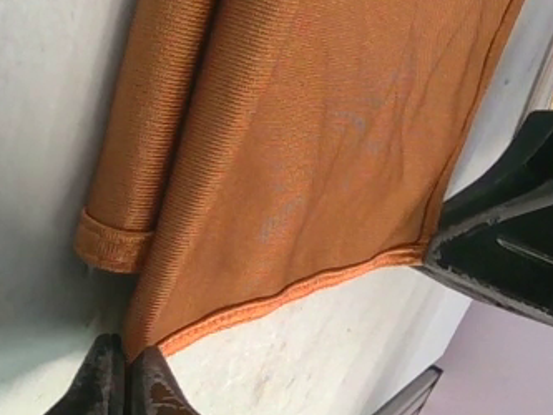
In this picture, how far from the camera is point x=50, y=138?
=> 0.113 m
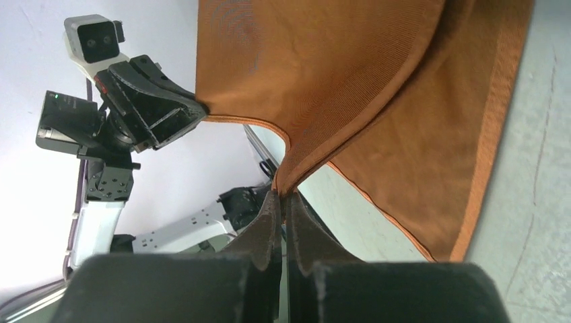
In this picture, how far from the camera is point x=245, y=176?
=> 1.017 m
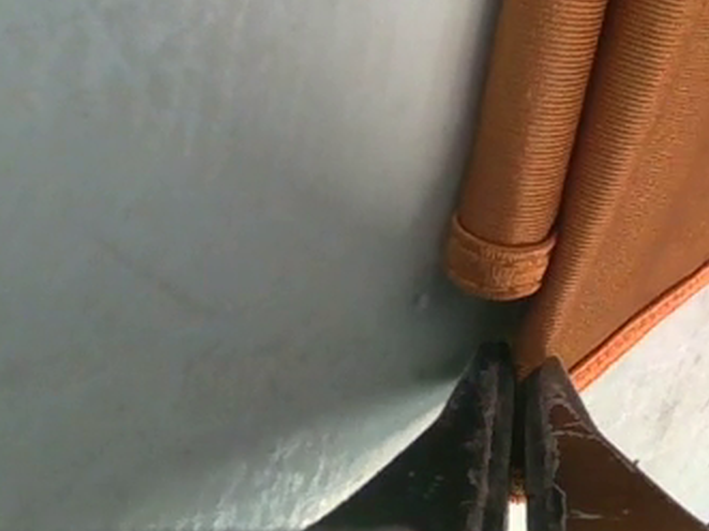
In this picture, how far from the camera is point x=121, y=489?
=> 0.104 m
